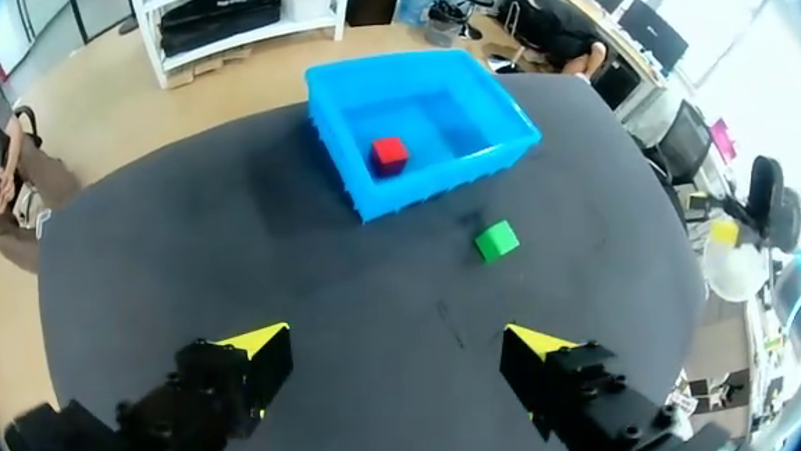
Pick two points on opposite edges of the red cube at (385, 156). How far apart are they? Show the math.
Real size ~ 3.7 cm
Endpoints: (371, 156), (408, 156)
Apparent size = 408 - 371 = 37 px
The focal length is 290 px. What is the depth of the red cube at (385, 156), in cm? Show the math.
Distance from the camera = focal length * real size / apparent size = 290 * 3.7 / 37 = 29.0 cm
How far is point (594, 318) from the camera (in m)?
0.300
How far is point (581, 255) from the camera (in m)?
0.337
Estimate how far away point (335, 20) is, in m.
1.428
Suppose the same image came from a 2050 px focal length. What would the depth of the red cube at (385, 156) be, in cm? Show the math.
Distance from the camera = focal length * real size / apparent size = 2050 * 3.7 / 37 = 205.0 cm
